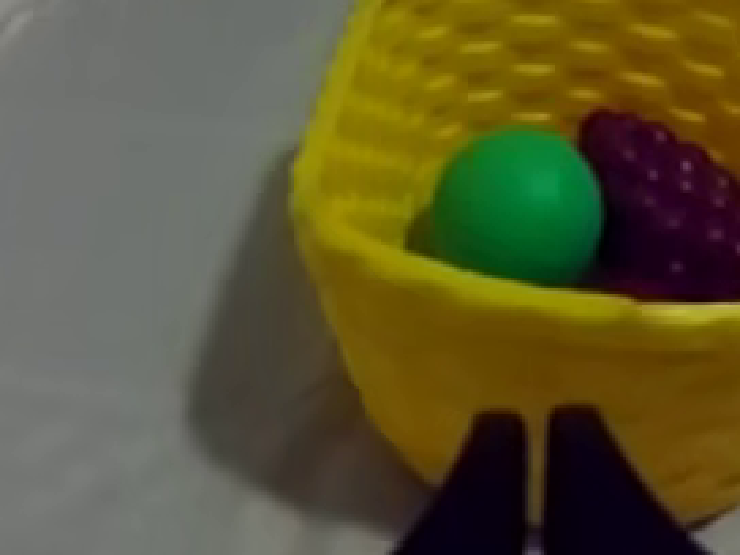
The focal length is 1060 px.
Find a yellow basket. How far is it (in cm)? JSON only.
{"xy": [686, 387], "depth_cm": 25.6}
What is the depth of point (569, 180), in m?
0.367
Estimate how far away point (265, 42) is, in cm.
56.8
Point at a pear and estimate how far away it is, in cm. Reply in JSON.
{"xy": [512, 199], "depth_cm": 35.6}
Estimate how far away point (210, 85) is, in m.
0.535
